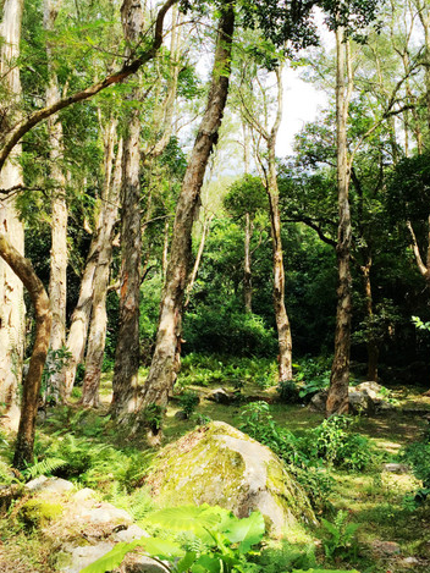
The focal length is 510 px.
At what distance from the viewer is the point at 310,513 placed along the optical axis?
545 cm

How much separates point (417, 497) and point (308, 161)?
42.0 feet

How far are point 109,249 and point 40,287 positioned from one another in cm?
781

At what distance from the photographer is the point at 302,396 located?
14.1m

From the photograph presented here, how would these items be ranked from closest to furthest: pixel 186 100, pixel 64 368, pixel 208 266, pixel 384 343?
pixel 64 368 < pixel 186 100 < pixel 384 343 < pixel 208 266

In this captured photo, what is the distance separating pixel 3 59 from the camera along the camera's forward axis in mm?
7284

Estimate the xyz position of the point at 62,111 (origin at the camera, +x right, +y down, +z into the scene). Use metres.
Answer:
(-2.44, -2.81, 8.02)

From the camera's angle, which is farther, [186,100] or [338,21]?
[186,100]

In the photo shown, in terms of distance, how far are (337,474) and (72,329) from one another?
903cm

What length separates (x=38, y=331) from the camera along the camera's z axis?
5145 millimetres

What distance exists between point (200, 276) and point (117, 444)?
18825 millimetres

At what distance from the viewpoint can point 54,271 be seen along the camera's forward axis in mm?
13264

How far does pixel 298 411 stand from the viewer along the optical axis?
46.2 ft

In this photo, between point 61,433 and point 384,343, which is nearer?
point 61,433

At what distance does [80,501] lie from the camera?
15.4ft

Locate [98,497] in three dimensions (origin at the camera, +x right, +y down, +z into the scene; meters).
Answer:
(-1.09, 1.96, 4.97)

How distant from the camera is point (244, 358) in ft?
75.6

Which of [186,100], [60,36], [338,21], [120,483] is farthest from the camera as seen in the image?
[186,100]

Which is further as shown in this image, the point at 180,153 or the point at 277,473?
the point at 180,153

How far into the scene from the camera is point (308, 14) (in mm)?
7968

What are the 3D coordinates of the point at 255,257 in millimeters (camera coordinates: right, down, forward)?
(2162, -1574, 26544)

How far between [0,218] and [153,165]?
6344mm

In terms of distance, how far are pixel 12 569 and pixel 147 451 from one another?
3.58 metres
